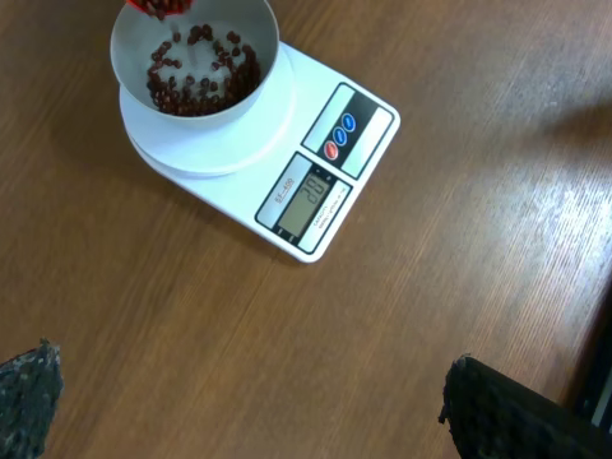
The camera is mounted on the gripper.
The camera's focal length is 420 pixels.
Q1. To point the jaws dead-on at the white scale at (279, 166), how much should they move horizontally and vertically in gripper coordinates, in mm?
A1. 17 mm right, then 30 mm down

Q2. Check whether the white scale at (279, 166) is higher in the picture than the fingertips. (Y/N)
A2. Y

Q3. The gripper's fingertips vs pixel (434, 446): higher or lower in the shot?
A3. higher

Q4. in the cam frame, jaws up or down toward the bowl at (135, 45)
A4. up

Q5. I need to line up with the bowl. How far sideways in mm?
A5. 95 mm left

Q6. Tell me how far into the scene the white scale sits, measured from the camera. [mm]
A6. 338 mm

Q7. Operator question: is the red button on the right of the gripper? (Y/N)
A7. Y

